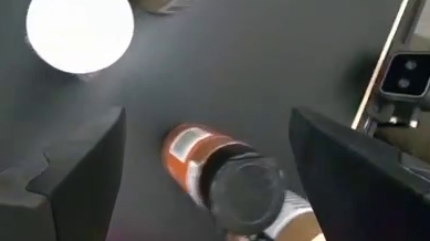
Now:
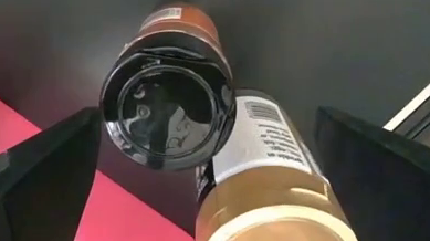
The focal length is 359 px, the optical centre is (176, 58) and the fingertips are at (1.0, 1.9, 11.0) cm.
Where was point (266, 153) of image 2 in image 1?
[293, 208]
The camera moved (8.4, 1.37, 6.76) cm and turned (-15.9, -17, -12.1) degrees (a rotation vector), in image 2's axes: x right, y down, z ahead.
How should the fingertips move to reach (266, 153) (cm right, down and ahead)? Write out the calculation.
In image 1: (293, 208)
Lens distortion: small
With the camera's turn undone = (293, 208) rotated by (15.9, 17, 12.1) degrees = (382, 146)
Parallax in x = 382 - 266 = 116 px
Pixels from centre = 382 - 176 = 206 px
Depth = (focal length * move right - pixels from centre * move ahead) / parallax = (359 * 8.4 - 206 * 6.76) / 116 = (3015.6 - 1392.56) / 116 = 1623.04 / 116 = 14.0 cm
Right of the camera = (x - centre x) * depth / focal length = (266 - 176) * 14.0 / 359 = 3.5 cm
Down from the camera = (y - centre y) * depth / focal length = (153 - 58) * 14.0 / 359 = 3.7 cm
From the fingertips = (right, down, depth) - fingertips = (3.5, 3.7, 14.0) - (1.0, 1.9, 11.0) = (2.5, 1.8, 3.0) cm
Is that point where the fingertips would close? no
